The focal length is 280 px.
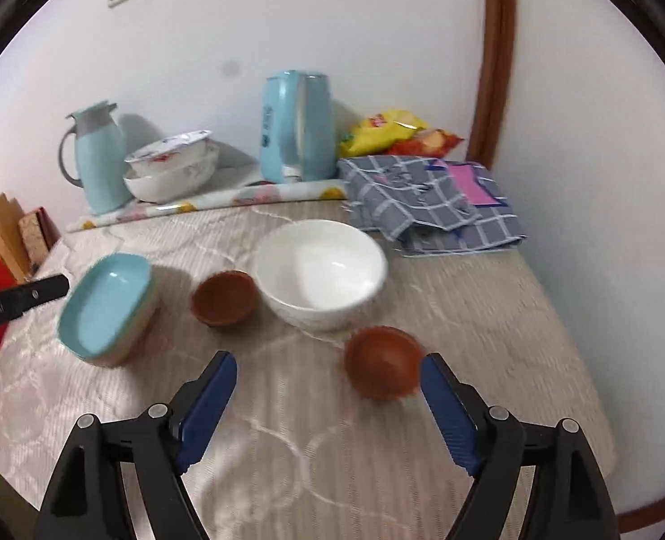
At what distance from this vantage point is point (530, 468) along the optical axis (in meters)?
0.155

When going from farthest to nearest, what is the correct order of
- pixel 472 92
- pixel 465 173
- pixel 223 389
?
pixel 472 92
pixel 465 173
pixel 223 389

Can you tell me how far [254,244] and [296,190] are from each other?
0.120 metres

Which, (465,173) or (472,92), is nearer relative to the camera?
(465,173)

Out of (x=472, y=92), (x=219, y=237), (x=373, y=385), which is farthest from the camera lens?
(x=472, y=92)

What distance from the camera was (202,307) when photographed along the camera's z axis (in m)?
0.259

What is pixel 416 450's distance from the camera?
18.4 cm

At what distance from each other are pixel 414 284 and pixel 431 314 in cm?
4.6

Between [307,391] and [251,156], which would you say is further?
[251,156]

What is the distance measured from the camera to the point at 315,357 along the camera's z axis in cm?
24.7

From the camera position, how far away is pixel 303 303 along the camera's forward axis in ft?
0.918

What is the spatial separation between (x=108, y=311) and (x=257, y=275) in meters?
0.214

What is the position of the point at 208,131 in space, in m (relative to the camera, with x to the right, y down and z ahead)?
(-0.247, -0.281, 0.467)

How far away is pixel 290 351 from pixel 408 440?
134mm

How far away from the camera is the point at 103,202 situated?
420 mm

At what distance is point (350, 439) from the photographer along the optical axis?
0.630 ft

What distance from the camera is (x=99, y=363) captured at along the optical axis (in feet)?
0.643

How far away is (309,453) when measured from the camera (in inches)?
7.18

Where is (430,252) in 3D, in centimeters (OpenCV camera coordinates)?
(13.2, -2.5, 35.6)

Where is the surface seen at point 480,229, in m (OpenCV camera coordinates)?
(0.222, -0.064, 0.373)

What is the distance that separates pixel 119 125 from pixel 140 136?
0.069 m

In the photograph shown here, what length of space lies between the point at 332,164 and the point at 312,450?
44.1 centimetres

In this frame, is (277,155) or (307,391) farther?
(277,155)
